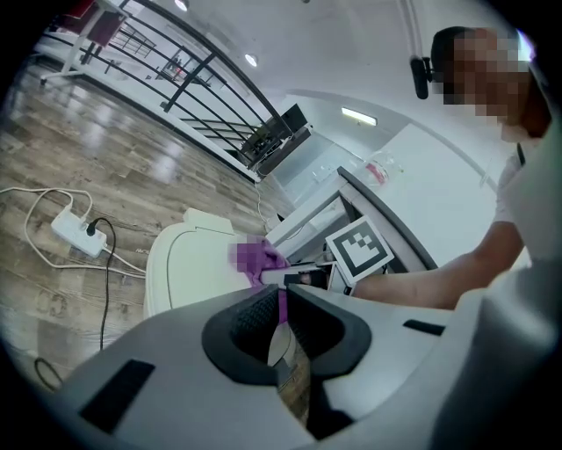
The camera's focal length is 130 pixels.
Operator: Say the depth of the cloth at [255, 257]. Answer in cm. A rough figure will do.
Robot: Depth: 21 cm.
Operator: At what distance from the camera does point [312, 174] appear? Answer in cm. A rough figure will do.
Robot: Roughly 382 cm.
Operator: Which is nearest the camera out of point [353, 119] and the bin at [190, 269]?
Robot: The bin at [190, 269] is nearer.
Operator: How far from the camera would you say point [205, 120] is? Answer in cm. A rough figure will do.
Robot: About 219 cm.
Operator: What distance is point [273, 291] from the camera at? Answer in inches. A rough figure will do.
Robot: It's roughly 4 in from the lens.
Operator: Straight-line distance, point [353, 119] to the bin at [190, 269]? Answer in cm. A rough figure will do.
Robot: Approximately 450 cm.
